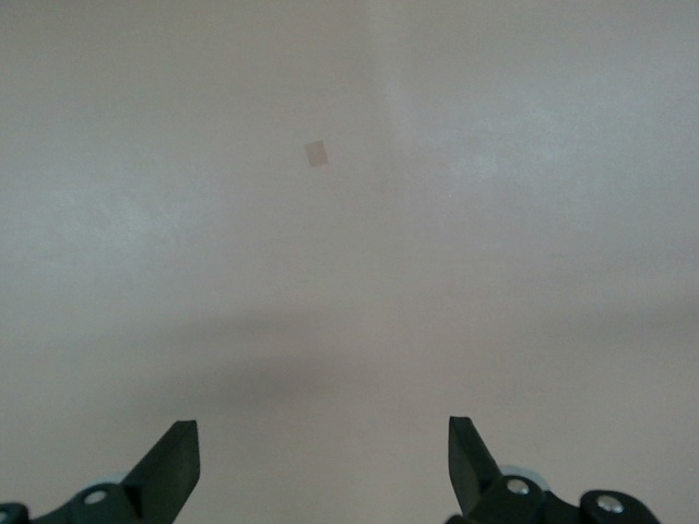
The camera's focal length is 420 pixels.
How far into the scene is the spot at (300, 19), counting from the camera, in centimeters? About 52.5cm.
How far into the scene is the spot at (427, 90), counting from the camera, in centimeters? About 52.5cm.
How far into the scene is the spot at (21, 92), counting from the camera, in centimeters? About 55.3cm.
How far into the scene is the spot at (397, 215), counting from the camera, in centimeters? About 54.4cm.
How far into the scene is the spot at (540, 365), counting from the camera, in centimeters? About 55.1cm.
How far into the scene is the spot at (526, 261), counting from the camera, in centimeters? About 53.9cm.
